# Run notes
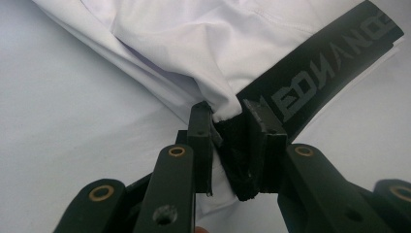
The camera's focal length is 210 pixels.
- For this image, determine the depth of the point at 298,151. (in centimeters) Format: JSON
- {"result_cm": 7.2}
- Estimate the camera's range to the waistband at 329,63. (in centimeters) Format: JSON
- {"result_cm": 13.2}
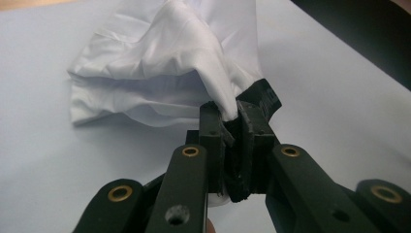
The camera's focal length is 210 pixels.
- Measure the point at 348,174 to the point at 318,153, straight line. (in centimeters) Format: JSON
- {"result_cm": 4.6}
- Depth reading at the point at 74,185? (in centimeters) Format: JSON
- {"result_cm": 17.9}
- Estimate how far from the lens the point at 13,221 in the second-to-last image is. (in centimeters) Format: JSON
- {"result_cm": 8.3}
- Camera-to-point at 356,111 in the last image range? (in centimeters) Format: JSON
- {"result_cm": 34.2}
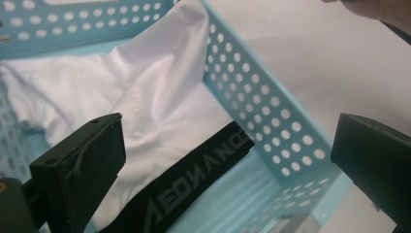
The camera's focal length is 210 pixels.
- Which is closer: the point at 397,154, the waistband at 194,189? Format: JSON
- {"result": "point at 397,154"}
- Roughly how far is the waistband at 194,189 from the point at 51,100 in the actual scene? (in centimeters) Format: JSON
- {"result_cm": 15.6}
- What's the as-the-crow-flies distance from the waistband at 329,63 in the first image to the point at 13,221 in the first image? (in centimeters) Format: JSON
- {"result_cm": 17.8}
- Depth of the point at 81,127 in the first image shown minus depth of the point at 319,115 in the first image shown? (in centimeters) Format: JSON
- {"result_cm": -3.3}
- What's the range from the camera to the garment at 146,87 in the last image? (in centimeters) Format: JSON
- {"result_cm": 22.7}
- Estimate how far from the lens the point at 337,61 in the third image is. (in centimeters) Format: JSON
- {"result_cm": 41.9}
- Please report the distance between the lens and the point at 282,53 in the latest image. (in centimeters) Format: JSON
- {"result_cm": 37.0}
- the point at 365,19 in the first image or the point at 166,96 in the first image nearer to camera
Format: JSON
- {"result": "point at 166,96 in the first image"}
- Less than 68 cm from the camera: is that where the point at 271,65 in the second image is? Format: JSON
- {"result": true}
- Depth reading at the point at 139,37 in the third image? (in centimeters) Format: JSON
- {"result_cm": 24.0}
